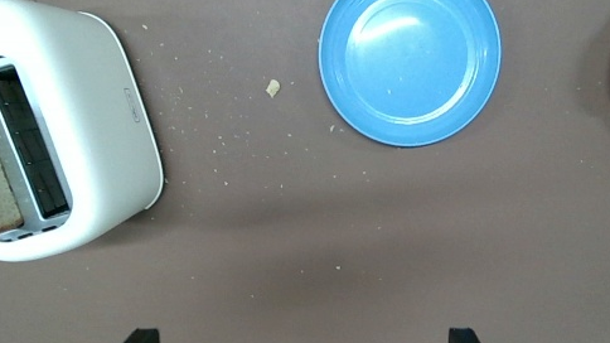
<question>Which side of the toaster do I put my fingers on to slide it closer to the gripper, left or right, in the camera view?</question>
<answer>left</answer>
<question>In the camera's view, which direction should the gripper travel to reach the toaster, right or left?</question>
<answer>left</answer>
